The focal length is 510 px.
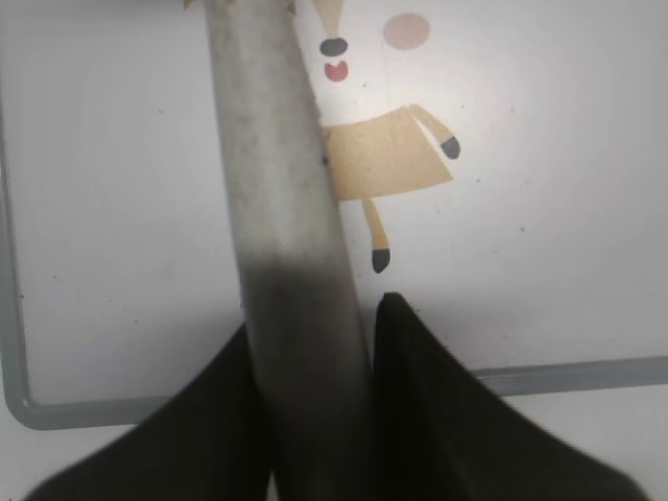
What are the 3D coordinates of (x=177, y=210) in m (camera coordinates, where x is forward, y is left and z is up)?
(0.158, 0.049, 0.006)

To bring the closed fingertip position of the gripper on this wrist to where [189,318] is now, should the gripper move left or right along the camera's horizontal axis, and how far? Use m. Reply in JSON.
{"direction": "left", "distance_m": 0.044}

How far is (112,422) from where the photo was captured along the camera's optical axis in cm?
16.0

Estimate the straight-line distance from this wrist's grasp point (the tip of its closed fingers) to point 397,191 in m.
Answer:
0.05

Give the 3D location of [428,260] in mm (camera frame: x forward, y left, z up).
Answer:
(151, -27, -9)

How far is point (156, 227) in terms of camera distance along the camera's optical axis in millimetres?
159

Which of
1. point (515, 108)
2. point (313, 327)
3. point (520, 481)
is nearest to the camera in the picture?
point (520, 481)

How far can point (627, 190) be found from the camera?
0.15 m

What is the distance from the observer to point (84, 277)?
0.529ft

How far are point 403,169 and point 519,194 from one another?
3.4 centimetres

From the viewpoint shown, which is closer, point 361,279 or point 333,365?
point 333,365

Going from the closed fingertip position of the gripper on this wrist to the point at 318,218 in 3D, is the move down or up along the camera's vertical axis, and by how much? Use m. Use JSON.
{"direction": "up", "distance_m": 0.028}

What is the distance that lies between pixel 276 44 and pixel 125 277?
0.10 meters

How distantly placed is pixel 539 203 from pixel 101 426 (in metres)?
0.15

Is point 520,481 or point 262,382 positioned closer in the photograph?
point 520,481

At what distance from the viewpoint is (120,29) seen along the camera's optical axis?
6.30 inches

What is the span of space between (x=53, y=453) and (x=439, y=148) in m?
0.16

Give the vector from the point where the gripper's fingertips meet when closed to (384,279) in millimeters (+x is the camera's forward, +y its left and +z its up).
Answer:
(31, -16, 11)

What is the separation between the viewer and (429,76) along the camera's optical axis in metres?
0.15

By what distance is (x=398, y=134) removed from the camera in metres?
0.15

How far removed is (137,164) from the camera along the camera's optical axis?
159 mm

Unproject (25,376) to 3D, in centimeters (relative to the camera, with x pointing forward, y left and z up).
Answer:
(16.3, 9.8, -4.6)

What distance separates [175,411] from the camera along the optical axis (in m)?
0.07

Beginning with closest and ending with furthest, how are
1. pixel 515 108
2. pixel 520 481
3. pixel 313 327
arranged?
pixel 520 481
pixel 313 327
pixel 515 108

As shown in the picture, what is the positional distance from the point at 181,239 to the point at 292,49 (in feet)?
0.27

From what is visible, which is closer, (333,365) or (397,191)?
(333,365)

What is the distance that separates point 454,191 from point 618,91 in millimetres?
53
